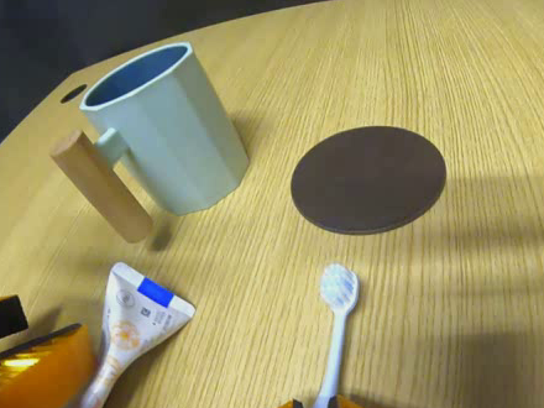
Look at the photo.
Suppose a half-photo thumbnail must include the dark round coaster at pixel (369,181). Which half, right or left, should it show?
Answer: right
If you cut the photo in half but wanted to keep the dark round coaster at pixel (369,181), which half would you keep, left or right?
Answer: right
